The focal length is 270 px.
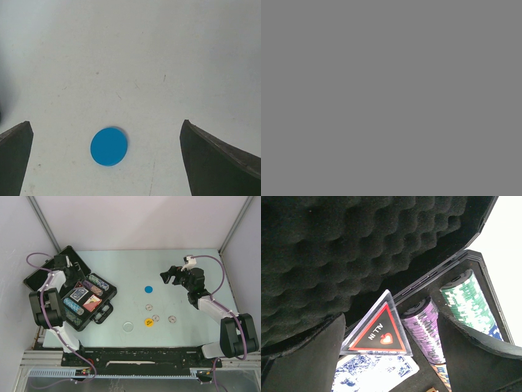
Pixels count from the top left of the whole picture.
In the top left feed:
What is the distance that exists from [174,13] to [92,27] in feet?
0.453

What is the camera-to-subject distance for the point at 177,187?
0.982ft

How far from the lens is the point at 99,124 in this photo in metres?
0.366

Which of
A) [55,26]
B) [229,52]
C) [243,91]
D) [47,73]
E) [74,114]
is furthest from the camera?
[55,26]

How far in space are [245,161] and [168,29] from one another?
32.4 cm

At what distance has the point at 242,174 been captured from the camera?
0.086 metres

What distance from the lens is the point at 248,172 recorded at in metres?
0.085

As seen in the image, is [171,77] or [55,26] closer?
[171,77]

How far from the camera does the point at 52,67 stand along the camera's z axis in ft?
1.450

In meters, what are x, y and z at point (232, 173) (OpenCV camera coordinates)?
(0.034, 0.026, 0.093)

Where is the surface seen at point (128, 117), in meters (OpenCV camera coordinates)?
(-0.003, 0.026, 0.355)

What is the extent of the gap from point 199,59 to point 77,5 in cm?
26.0

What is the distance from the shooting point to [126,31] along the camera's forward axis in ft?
1.381

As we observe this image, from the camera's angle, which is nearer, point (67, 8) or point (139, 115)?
point (139, 115)

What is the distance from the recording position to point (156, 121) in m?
0.340

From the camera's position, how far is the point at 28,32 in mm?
503

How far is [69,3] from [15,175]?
0.442 meters
